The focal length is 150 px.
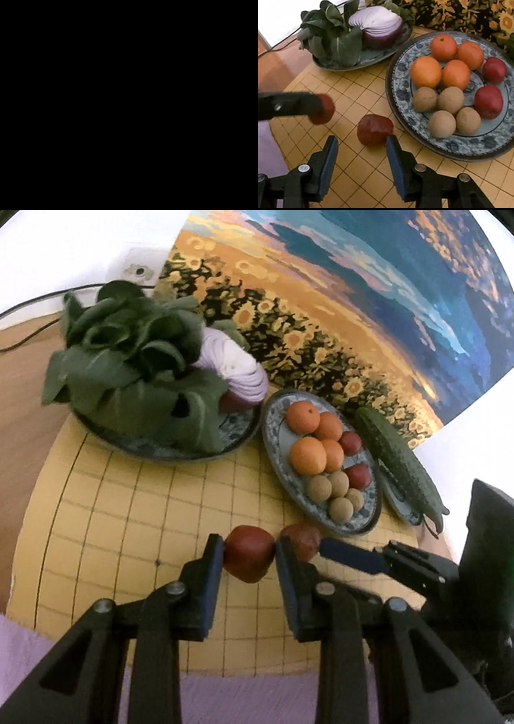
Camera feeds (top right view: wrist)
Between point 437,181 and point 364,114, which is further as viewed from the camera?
point 364,114

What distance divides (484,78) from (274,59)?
18.31 inches

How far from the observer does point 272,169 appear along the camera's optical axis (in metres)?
0.137

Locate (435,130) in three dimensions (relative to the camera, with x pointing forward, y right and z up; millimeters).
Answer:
(121, 41, -22)

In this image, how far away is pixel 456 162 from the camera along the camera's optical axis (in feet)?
0.398

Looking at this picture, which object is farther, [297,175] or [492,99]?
[492,99]

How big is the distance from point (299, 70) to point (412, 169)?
27.0cm

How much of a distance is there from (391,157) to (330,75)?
16.6 cm

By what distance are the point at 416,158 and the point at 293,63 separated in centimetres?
29.7

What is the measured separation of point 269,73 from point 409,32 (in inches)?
12.96

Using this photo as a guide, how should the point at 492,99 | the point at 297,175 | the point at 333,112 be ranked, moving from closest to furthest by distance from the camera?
the point at 297,175 → the point at 492,99 → the point at 333,112

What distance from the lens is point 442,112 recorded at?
0.397 feet

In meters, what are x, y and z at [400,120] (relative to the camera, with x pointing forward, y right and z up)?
(0.132, 0.013, -0.014)

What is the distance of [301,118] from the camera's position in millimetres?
181

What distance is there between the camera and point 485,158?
99 mm

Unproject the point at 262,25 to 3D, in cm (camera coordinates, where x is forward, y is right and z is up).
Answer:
(31.2, -37.8, 25.1)

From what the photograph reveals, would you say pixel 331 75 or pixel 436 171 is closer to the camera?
pixel 436 171

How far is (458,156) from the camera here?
10.8cm

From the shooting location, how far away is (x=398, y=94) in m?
0.155

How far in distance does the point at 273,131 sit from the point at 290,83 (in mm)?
94

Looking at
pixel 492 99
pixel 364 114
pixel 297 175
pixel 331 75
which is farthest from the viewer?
pixel 331 75

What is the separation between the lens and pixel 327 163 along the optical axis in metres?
0.079

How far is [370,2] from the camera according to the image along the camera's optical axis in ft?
0.864
